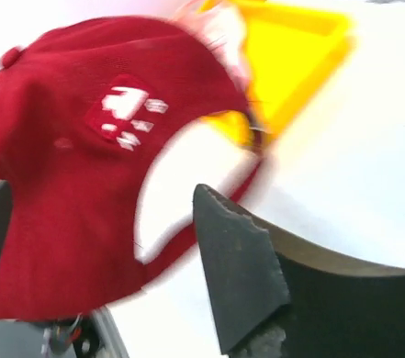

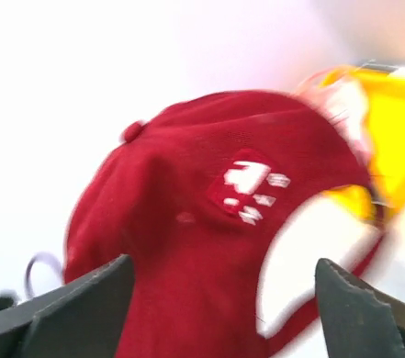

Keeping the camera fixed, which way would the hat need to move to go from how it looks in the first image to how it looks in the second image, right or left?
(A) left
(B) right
(B) right
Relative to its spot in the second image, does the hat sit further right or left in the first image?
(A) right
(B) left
(B) left
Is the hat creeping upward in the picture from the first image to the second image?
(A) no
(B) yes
(A) no
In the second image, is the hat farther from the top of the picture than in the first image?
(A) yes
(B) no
(A) yes
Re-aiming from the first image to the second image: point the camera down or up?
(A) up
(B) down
(A) up
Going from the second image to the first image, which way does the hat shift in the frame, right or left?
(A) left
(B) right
(A) left
